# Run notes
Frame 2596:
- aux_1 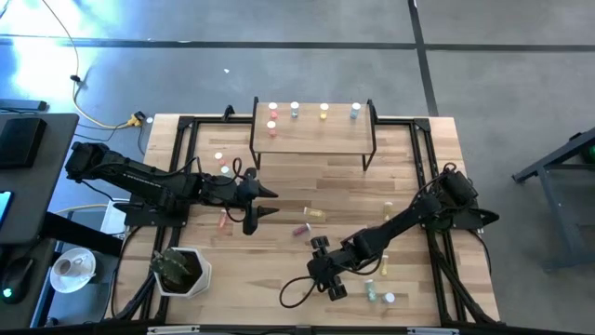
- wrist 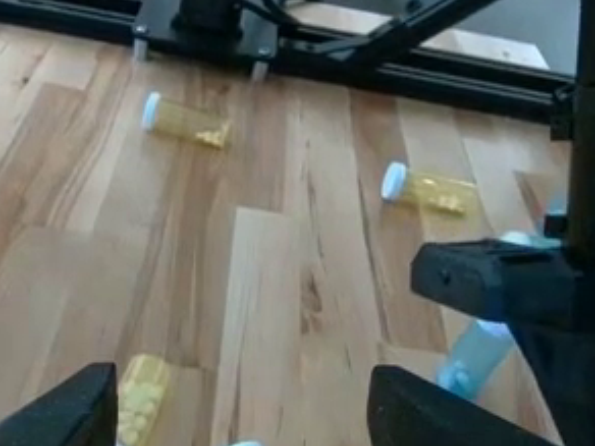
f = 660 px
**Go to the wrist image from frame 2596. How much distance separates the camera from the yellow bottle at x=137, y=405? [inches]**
That's 12.1 inches.

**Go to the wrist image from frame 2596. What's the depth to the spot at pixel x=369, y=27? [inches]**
Close to 25.5 inches.

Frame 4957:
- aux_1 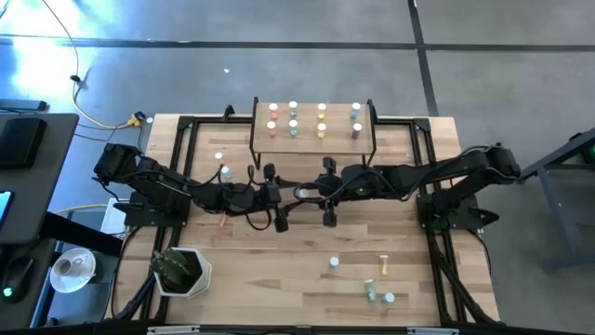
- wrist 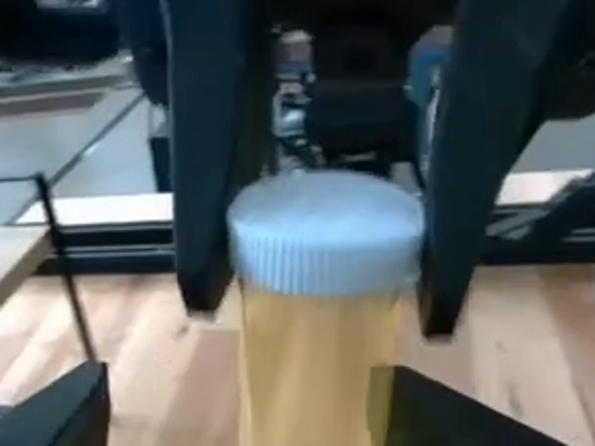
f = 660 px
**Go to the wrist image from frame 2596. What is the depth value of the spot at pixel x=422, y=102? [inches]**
It's roughly 24.5 inches from the lens.

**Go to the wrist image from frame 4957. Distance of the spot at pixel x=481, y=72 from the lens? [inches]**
4.4 inches, roughly.

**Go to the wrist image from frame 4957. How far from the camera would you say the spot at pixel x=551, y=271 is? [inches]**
21.3 inches or so.

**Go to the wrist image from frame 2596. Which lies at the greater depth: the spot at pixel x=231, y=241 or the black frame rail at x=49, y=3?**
The black frame rail at x=49, y=3 is the more distant one.

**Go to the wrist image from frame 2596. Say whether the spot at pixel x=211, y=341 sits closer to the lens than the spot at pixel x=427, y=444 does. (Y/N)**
N

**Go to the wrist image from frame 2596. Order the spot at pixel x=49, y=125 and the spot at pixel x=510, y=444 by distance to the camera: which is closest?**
The spot at pixel x=510, y=444 is the nearer one.

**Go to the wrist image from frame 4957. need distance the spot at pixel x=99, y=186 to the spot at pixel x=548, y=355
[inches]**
About 107.3 inches.

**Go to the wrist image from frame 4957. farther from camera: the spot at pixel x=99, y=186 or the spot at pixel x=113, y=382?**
The farther one is the spot at pixel x=99, y=186.

